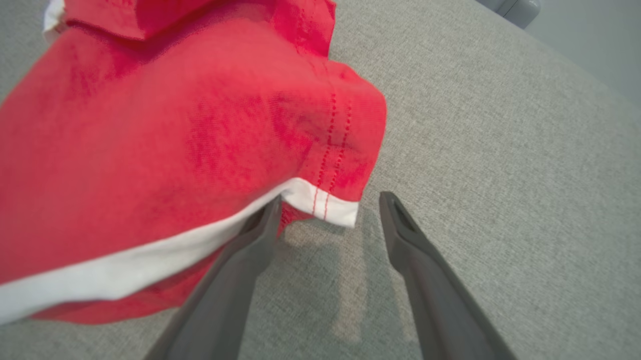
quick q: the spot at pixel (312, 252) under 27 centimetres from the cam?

Yep.

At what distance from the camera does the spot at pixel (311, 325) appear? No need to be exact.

Approx. 12 centimetres.

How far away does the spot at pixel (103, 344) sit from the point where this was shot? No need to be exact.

Approx. 11 centimetres.

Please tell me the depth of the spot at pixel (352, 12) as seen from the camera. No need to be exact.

Approx. 17 centimetres.

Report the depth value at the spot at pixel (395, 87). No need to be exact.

Approx. 16 centimetres.

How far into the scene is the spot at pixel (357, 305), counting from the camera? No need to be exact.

Approx. 12 centimetres.

